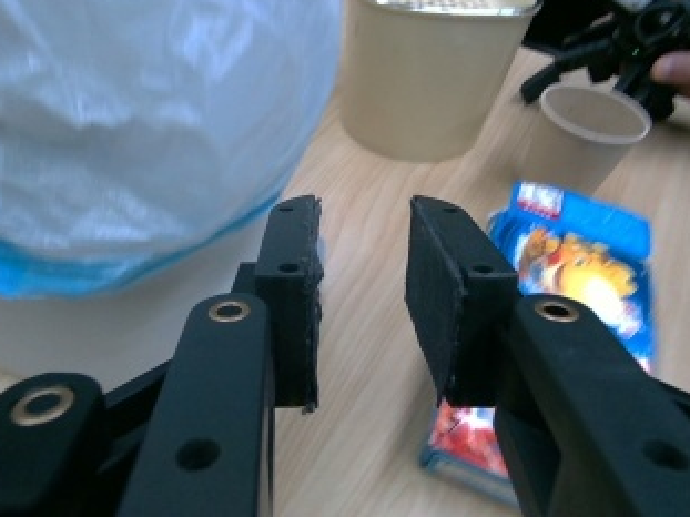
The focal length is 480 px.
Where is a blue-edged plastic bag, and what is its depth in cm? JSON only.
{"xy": [89, 114], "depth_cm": 11.5}
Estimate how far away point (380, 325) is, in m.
0.30
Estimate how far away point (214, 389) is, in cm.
6.1
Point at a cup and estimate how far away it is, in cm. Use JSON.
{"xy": [560, 149], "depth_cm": 34.3}
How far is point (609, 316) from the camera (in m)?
0.25
